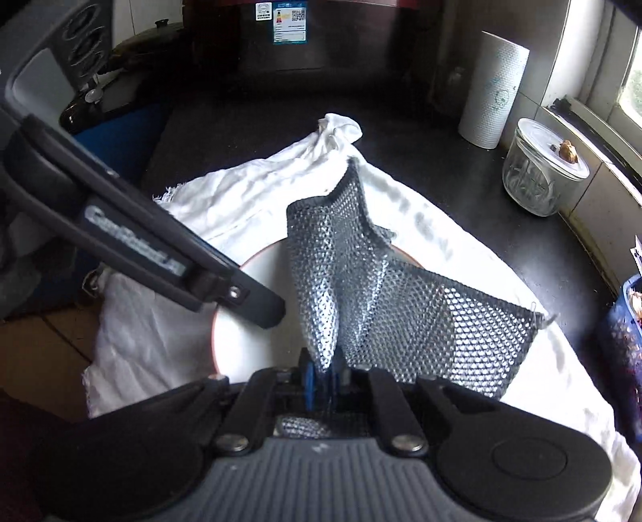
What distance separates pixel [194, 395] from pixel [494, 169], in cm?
Roughly 42.3 centimeters in a straight line.
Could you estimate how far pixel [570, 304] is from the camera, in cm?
About 22.0 centimeters.
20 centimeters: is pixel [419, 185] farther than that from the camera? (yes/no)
Yes.
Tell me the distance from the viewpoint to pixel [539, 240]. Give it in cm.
The camera is 26.6 centimeters from pixel [539, 240].
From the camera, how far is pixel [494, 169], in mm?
Its depth is about 338 millimeters.
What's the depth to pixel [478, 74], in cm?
Roughly 29.8 centimeters.
